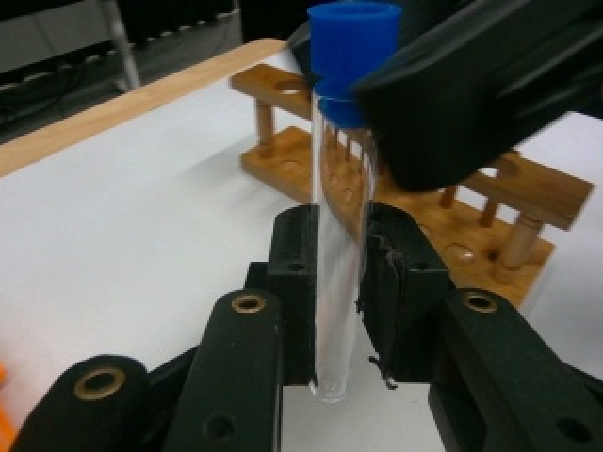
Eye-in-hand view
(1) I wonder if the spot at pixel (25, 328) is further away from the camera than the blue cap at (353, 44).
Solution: yep
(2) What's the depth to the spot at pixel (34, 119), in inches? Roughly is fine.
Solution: Approximately 66 inches.
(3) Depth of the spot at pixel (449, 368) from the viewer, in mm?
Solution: About 71 millimetres.
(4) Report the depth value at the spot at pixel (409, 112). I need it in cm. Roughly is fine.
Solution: About 6 centimetres.
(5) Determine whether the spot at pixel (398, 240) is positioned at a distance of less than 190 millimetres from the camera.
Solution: yep
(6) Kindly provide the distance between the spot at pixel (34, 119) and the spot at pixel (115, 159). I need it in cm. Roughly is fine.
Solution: It's about 163 centimetres.
